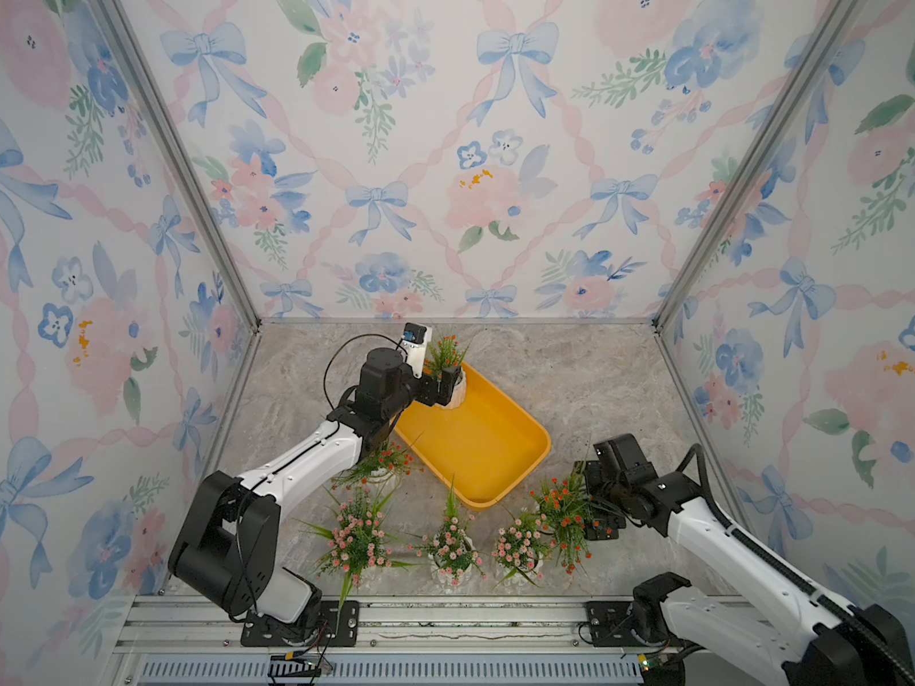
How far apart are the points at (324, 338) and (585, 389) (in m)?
0.713
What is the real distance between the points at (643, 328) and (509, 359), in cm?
41.3
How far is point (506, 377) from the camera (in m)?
1.112
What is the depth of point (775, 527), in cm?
86.0
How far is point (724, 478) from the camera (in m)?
0.985
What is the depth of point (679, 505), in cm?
56.5
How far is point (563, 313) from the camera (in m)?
1.256
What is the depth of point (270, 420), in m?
1.023
